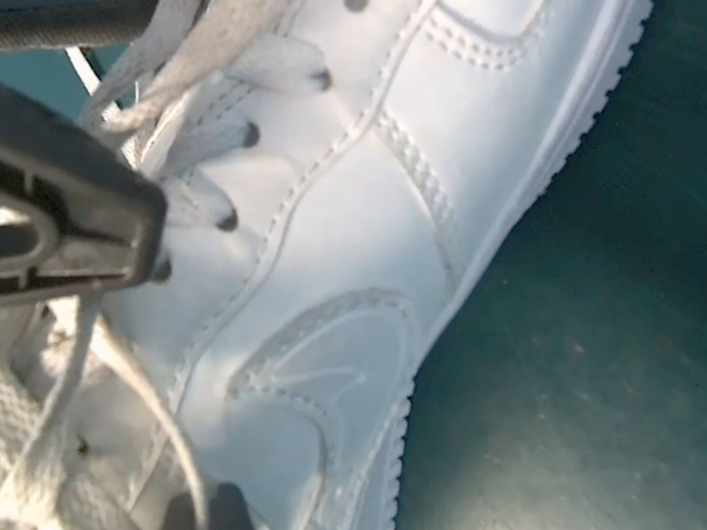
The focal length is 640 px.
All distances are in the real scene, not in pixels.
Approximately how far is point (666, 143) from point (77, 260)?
0.122 metres

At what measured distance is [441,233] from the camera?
0.385 feet

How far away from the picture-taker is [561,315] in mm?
161

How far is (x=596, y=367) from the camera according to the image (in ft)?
0.522

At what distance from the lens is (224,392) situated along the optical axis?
0.100 meters

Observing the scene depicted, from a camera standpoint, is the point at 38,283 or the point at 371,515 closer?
the point at 38,283

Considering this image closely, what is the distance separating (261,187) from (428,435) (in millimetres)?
98

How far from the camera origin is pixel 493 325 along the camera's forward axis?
16.8 centimetres

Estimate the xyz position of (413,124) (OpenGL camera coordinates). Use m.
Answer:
(0.009, 0.021, -0.106)

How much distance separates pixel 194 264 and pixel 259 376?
0.020 meters

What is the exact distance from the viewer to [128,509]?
3.64 inches

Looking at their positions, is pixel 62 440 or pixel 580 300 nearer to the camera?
pixel 62 440

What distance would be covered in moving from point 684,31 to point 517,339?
70 mm

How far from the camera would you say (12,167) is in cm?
7.5

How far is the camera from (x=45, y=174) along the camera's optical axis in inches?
2.83

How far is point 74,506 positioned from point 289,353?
3.8 cm

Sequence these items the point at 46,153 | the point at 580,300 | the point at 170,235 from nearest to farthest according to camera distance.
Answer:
the point at 46,153 → the point at 170,235 → the point at 580,300

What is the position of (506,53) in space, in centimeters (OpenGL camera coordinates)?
(2.4, 3.3, -10.9)

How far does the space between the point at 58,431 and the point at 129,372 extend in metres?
0.012

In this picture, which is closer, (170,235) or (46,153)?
(46,153)

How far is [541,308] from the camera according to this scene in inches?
6.42

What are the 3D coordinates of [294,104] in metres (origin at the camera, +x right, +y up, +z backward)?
(-0.009, 0.024, -0.099)

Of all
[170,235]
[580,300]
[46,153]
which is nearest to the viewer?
[46,153]
